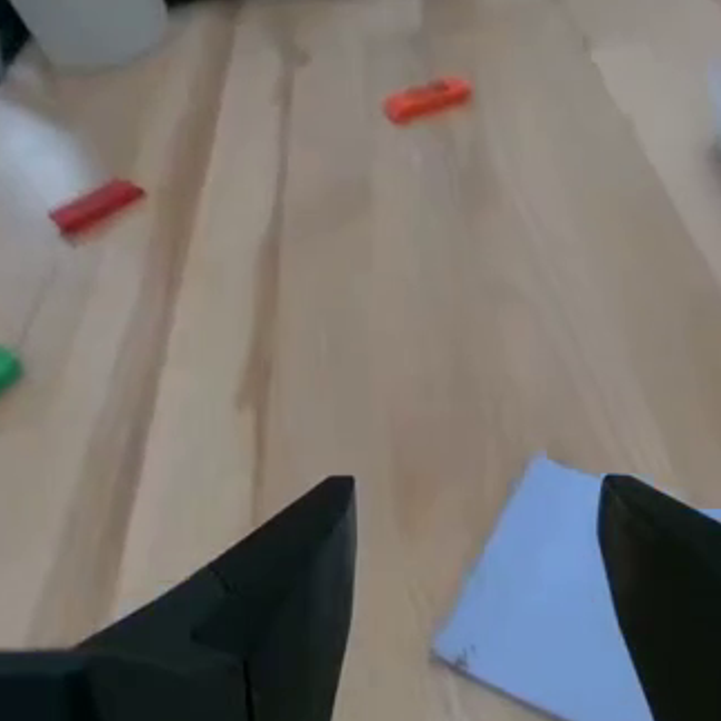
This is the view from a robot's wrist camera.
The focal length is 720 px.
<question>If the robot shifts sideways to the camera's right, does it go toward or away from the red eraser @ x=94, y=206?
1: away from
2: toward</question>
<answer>1: away from</answer>
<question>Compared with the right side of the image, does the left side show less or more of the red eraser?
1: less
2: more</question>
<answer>2: more</answer>
